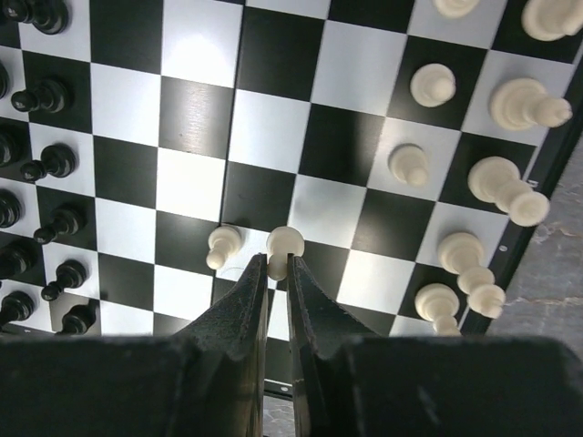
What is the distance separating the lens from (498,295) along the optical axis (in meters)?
0.146

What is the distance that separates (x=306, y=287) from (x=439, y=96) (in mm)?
82

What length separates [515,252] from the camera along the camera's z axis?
7.09 inches

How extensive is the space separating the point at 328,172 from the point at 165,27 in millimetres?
90

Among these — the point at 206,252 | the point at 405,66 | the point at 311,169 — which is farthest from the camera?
the point at 206,252

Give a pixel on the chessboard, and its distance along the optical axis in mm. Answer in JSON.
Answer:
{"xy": [189, 118], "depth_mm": 171}

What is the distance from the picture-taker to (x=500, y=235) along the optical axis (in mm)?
178

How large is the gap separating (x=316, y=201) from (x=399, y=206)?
0.037 meters

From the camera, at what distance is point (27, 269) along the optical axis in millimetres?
209

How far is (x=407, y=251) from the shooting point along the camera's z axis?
18.6 centimetres

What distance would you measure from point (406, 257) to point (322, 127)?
73 millimetres

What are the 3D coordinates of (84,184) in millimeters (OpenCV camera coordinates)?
(-101, -17, 189)

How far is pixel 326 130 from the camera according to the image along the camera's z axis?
16.7 centimetres

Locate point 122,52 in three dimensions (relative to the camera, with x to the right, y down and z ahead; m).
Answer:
(-0.071, -0.070, 0.162)

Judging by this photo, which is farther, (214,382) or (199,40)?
(199,40)

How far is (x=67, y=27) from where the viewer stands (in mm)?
161

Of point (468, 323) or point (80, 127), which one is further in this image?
point (468, 323)

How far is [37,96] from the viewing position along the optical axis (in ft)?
0.516
